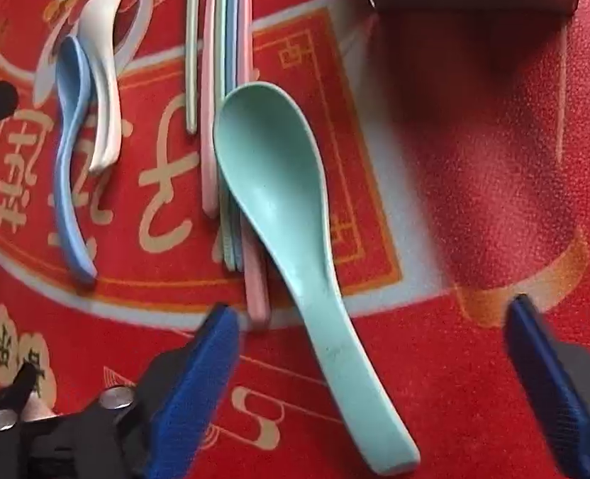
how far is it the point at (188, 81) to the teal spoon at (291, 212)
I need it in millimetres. 90 millimeters
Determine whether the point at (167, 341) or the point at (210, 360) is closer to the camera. the point at (210, 360)
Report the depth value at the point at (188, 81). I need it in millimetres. 192 millimeters
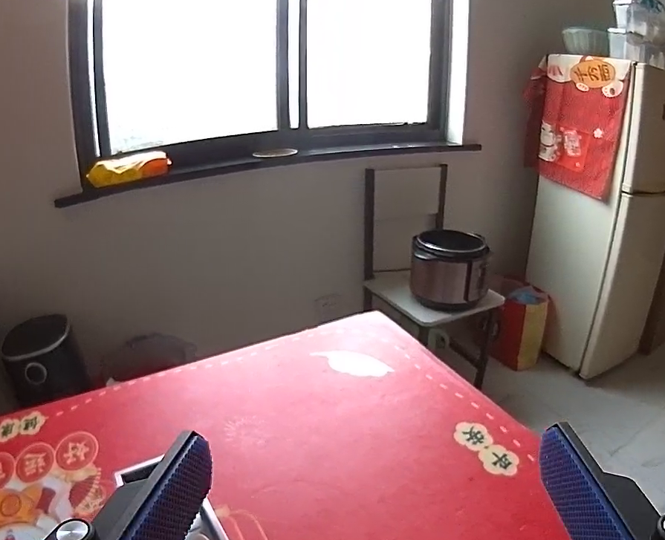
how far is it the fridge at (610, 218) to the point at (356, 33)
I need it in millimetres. 1187 millimeters
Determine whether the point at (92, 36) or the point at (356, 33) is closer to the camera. the point at (92, 36)
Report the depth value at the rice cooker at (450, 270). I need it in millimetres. 1429 millimeters
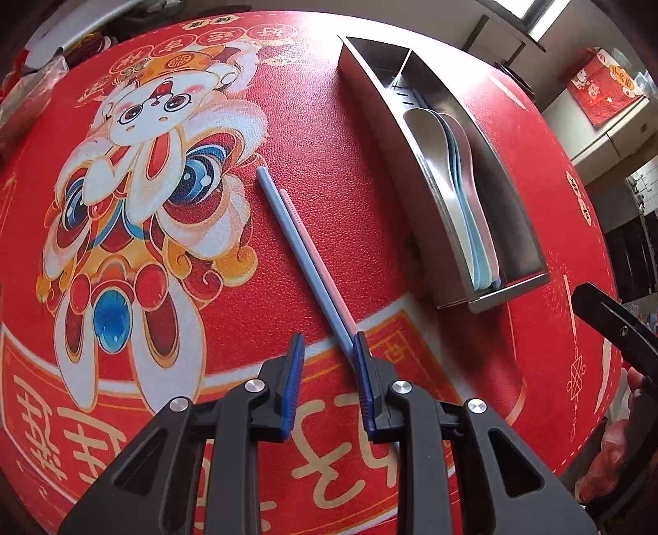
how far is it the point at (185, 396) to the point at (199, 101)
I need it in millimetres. 228 millimeters
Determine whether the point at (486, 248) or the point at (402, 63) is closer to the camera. the point at (486, 248)
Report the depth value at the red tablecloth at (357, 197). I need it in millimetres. 162 millimeters
